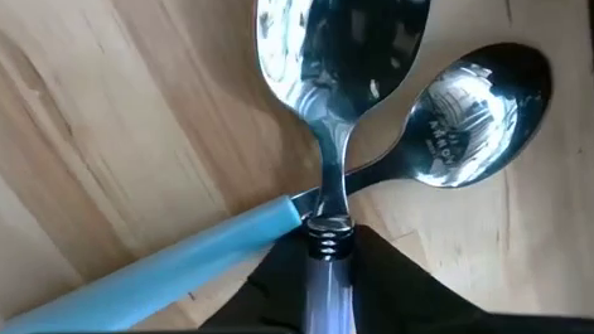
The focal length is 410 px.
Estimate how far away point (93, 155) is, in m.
0.09
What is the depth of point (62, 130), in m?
0.09
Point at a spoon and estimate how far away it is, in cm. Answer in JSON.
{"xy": [478, 110], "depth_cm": 8.9}
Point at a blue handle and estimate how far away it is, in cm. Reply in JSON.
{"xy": [111, 303], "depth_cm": 9.3}
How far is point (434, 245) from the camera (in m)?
0.11
